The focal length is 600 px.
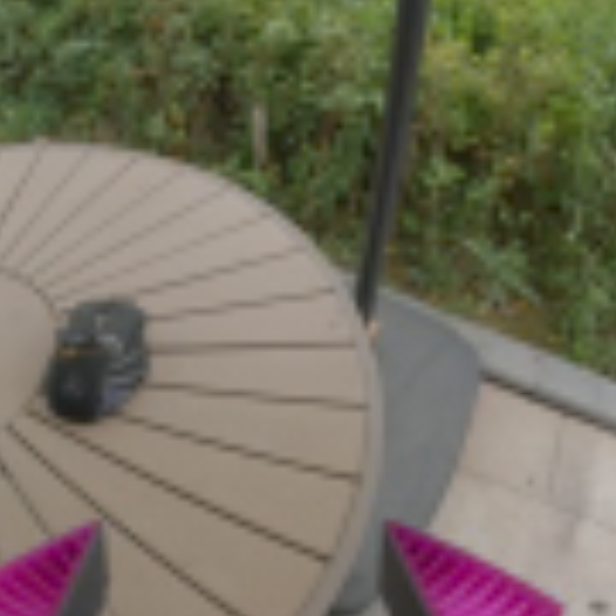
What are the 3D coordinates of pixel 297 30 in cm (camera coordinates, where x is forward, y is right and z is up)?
(172.5, -1.6, 85.9)

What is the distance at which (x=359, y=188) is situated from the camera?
181.5 cm

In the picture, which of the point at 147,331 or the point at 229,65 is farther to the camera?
the point at 229,65

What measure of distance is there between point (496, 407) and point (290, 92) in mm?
1120

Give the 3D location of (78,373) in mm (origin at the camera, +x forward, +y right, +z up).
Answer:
(453, -182, -52)

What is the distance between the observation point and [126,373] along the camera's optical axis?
1.559 feet

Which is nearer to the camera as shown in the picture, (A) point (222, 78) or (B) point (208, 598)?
(B) point (208, 598)

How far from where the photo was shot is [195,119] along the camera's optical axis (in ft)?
6.513

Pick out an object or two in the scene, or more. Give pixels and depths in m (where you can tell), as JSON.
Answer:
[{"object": "green hedge", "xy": [509, 92]}, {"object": "mouse", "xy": [99, 359], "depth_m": 0.458}]

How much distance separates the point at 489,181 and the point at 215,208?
1131 mm

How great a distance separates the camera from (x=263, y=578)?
1.250 feet

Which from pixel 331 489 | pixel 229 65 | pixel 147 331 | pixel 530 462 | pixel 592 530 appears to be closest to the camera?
pixel 331 489

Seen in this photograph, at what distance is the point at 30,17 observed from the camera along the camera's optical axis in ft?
7.040

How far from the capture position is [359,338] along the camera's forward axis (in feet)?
1.867

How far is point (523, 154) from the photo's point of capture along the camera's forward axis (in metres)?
1.547

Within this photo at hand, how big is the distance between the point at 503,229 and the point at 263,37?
0.947 meters

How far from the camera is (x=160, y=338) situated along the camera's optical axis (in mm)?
539

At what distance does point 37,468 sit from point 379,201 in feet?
2.798
